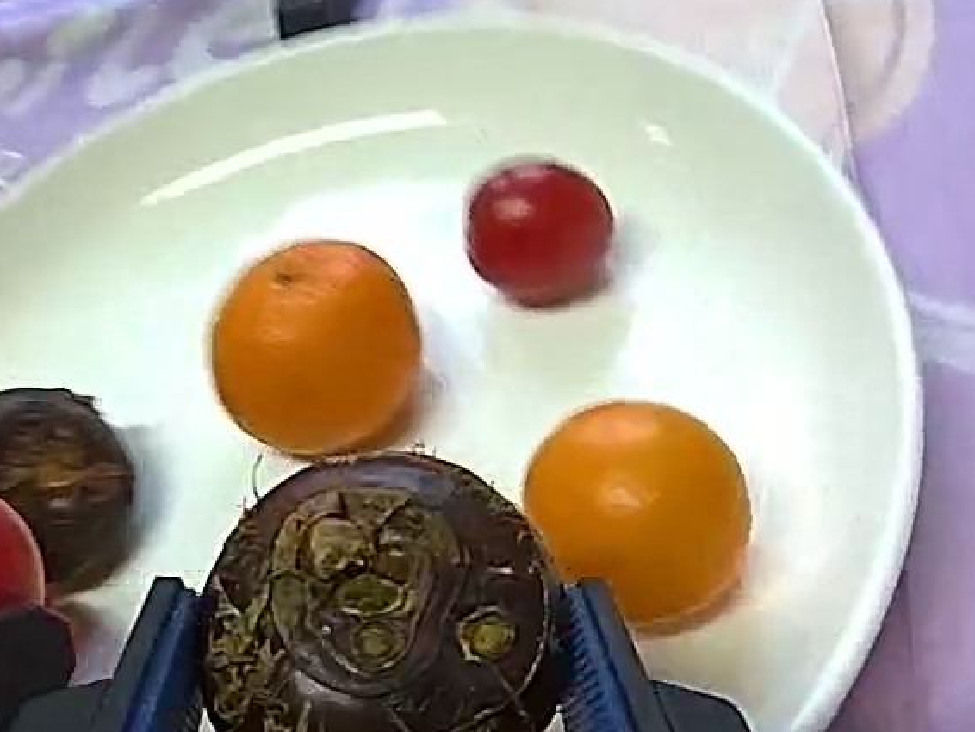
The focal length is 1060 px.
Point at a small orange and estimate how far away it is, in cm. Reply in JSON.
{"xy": [314, 350], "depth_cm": 21.0}
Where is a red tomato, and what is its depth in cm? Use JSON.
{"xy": [534, 217], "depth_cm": 22.4}
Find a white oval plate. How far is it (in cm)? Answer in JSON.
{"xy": [755, 303], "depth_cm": 20.9}
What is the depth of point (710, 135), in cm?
22.9
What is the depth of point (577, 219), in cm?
22.4
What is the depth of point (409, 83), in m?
0.28
